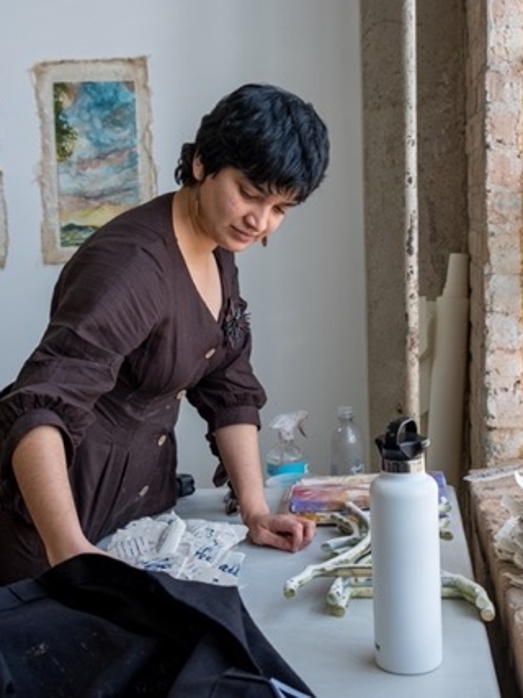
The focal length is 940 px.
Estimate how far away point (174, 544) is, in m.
1.536
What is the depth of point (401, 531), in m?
1.080
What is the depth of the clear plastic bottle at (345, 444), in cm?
260.5
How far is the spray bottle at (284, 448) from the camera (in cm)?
223.4
